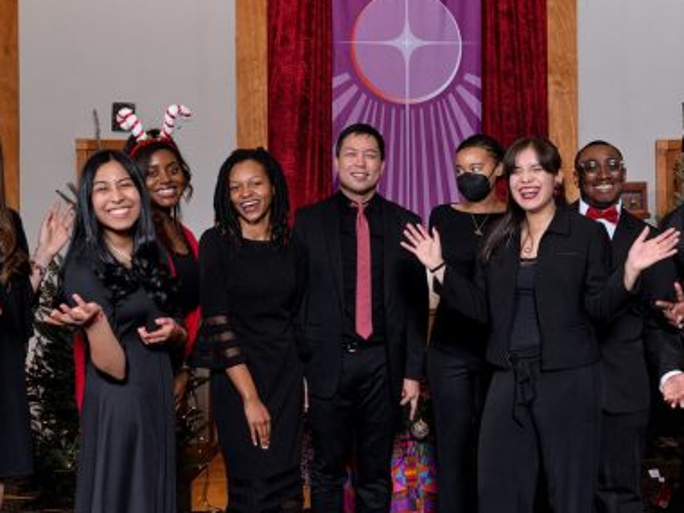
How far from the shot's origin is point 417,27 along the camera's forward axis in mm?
6856

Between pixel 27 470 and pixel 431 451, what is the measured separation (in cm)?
213

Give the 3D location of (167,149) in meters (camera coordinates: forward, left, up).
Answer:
(4.06, 0.63, 0.39)

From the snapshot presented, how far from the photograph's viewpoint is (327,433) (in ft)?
12.6

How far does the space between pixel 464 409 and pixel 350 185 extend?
866 millimetres

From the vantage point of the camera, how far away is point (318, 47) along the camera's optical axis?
22.4ft

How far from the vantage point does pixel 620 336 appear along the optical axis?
11.4 ft

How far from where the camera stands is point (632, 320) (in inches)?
138

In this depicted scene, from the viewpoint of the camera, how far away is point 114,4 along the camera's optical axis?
688 cm

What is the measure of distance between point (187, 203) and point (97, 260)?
4145 millimetres

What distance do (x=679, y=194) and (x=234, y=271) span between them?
3931mm

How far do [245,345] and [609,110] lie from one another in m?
4.11

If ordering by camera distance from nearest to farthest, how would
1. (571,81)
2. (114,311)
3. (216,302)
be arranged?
(114,311), (216,302), (571,81)

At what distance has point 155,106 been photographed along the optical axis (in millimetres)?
6858

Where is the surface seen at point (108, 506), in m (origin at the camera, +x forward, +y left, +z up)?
(2.76, 0.57, -0.62)

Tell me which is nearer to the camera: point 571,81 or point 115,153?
point 115,153

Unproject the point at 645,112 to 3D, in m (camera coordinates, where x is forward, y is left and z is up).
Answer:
(6.83, -1.95, 0.93)

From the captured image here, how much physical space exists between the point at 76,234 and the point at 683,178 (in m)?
4.54

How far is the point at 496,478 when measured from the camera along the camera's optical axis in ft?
10.4

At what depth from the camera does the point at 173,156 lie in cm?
407

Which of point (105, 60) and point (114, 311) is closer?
point (114, 311)

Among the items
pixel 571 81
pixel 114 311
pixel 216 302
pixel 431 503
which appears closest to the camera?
pixel 114 311

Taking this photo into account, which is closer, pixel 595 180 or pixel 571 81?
pixel 595 180
